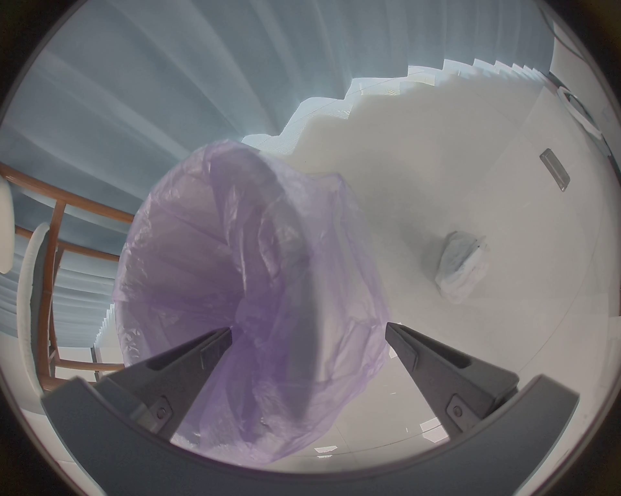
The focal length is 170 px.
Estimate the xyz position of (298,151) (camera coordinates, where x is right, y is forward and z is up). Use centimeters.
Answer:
(-2.8, 38.3, 24.2)

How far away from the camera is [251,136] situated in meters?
0.429

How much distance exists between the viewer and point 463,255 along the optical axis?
164 millimetres

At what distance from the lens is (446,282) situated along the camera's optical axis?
7.16 inches

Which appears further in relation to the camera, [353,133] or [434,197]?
[353,133]

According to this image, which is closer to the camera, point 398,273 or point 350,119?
point 398,273

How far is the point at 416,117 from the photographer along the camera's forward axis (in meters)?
0.305

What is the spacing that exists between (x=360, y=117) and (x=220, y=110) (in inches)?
14.21

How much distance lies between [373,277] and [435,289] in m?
0.106

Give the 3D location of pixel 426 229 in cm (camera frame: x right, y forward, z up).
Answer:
(20.4, 25.6, 3.3)

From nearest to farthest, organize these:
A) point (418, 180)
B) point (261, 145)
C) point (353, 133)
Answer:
point (418, 180) → point (353, 133) → point (261, 145)

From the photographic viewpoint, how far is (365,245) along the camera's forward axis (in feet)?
0.926

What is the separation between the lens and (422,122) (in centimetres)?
29.7

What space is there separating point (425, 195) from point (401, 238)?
0.331 ft

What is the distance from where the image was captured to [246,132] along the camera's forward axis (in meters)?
0.418

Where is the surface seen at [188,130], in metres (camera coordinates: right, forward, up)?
(-0.291, 0.291, 0.281)

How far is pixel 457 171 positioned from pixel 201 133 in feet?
1.937

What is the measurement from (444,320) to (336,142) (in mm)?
426

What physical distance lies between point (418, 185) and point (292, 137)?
0.332 m

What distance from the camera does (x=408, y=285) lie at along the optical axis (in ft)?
0.809

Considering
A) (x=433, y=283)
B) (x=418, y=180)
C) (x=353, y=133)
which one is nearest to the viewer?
(x=433, y=283)

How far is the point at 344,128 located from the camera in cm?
36.0
